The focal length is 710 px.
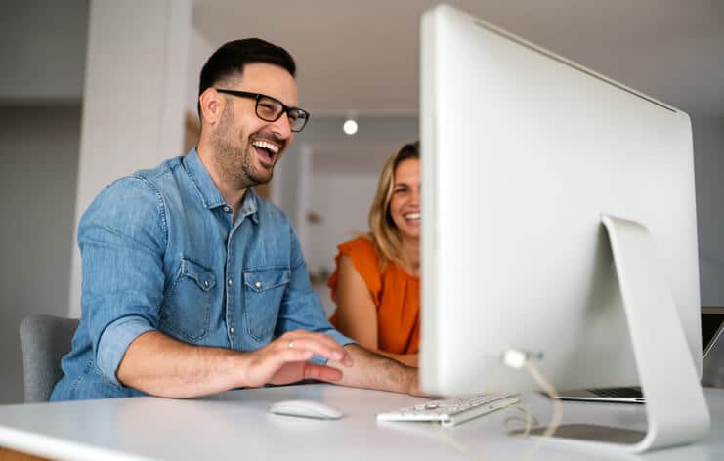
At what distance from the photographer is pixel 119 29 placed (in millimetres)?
4145

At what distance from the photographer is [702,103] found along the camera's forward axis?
5.93 m

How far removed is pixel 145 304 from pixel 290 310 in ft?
1.97

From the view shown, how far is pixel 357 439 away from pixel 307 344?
7.5 inches

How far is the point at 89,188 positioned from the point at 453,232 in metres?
3.66

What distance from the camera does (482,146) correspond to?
2.40ft

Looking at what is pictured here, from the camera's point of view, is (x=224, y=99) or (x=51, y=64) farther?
(x=51, y=64)

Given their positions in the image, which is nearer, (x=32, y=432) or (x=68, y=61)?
(x=32, y=432)

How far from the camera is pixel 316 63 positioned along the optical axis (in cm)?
533

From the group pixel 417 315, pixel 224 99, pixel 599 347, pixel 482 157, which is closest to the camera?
pixel 482 157

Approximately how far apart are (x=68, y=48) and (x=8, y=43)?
425 mm

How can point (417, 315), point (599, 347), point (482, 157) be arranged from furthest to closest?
point (417, 315), point (599, 347), point (482, 157)

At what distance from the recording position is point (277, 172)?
692 cm

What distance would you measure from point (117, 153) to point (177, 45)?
75 cm

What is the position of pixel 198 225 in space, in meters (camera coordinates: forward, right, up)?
(1.57, -0.36, 0.01)

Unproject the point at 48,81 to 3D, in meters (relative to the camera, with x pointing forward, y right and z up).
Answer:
(4.48, -1.99, 0.94)

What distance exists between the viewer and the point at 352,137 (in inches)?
272

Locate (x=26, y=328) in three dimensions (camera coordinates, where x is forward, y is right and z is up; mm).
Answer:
(1476, -698, -205)

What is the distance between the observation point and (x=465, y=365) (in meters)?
0.71

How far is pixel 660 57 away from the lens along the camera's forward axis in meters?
4.91

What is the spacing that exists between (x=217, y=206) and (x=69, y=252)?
4.17m

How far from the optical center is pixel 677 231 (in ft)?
3.45

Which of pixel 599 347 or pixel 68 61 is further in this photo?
pixel 68 61
